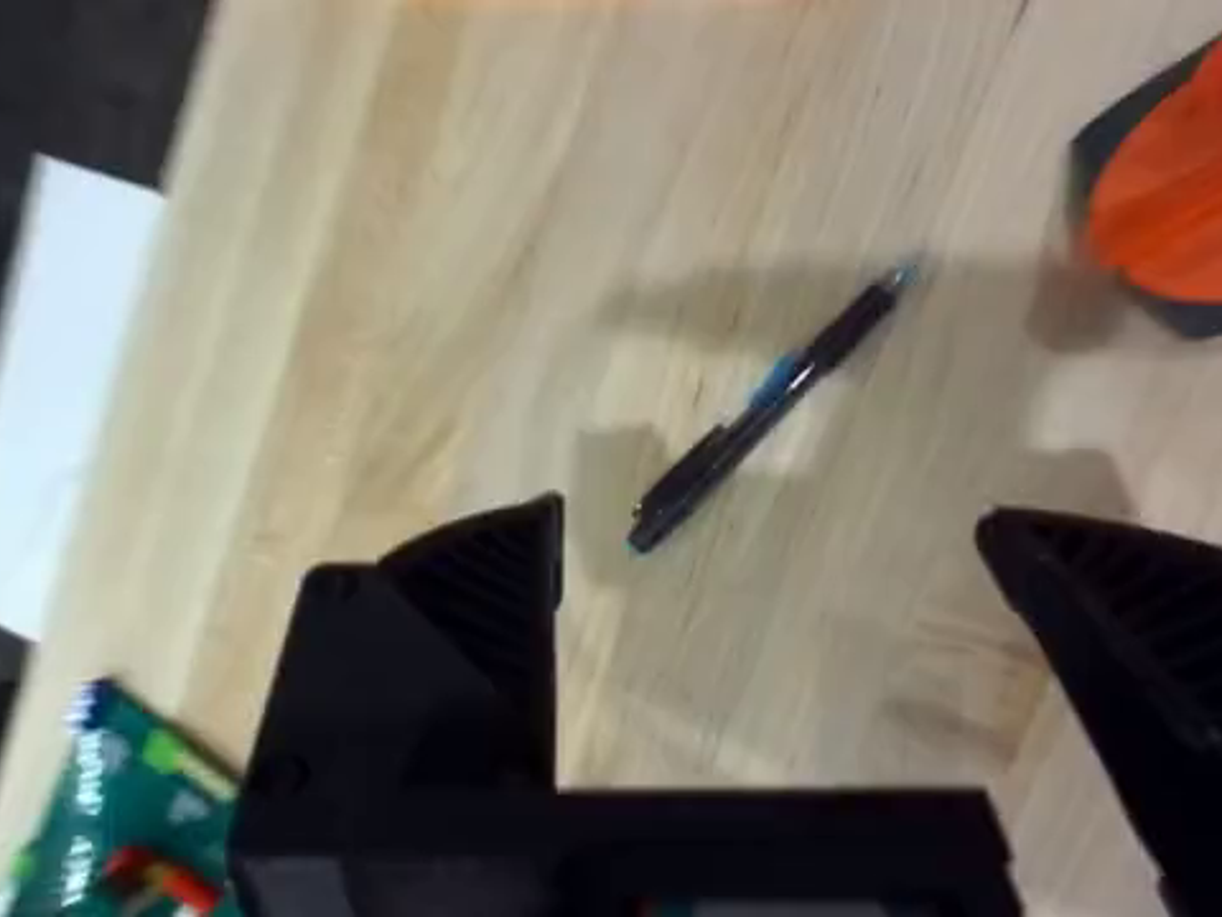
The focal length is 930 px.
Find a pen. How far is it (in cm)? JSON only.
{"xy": [767, 406], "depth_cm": 33.2}
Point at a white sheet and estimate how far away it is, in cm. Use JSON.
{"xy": [47, 383], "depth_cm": 77.7}
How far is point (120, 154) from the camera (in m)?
1.485
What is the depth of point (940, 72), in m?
0.316
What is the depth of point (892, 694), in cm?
32.6
